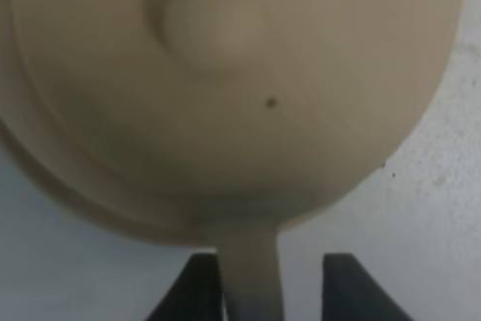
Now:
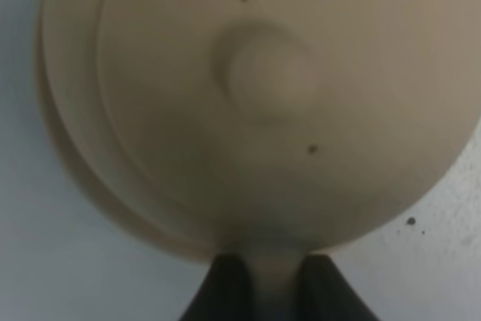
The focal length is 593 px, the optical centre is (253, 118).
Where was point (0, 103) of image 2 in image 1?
out of view
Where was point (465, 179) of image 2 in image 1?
[434, 115]
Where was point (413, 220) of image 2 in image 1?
[382, 163]
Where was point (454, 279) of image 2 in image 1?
[429, 222]
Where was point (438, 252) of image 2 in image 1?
[411, 195]
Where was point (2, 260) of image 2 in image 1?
out of view
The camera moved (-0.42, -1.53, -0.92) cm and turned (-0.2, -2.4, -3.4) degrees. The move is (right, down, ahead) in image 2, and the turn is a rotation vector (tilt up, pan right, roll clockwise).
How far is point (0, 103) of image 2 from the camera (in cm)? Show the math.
Same point in image 1: out of view, so can't triangulate
Depth ≈ 16.1 cm
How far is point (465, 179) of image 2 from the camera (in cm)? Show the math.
Same point in image 1: (434, 115)
Lens distortion: small
Corrected for the turn = (434, 115) rotated by (0.2, 2.4, 3.4) degrees = (461, 125)
Parallax in y = 125 − 179 = -54 px
Pixels from centre = 125 − 118 = 7 px
Depth = (focal length × move down − pixels from centre × move ahead) ÷ parallax = (593 × (-1.53) − 7 × (-0.92)) ÷ (-54) = (-907.29 − (-6.44)) ÷ (-54) = -900.85 ÷ (-54) = 16.7 cm
